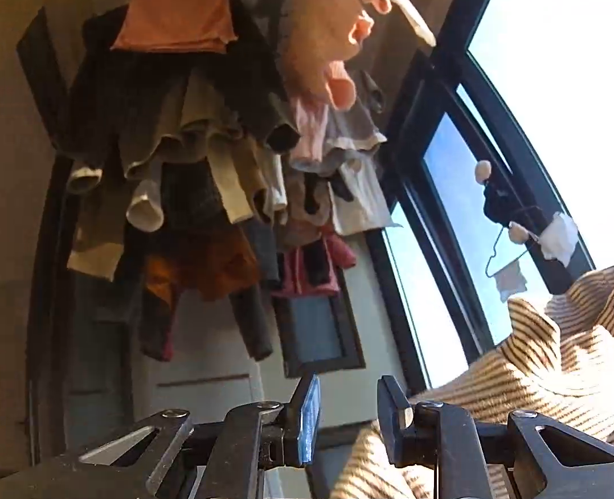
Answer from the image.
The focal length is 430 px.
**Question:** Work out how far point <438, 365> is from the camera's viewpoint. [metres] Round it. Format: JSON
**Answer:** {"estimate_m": 2.1}

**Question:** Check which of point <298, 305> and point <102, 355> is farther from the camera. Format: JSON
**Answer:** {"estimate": "point <298, 305>"}

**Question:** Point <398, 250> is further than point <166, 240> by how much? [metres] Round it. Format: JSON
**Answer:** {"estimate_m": 1.2}

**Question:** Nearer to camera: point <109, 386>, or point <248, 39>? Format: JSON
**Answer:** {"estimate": "point <248, 39>"}

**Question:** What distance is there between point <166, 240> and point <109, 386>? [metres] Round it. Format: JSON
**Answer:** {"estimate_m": 1.1}

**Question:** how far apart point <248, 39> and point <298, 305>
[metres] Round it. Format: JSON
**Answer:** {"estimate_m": 1.7}

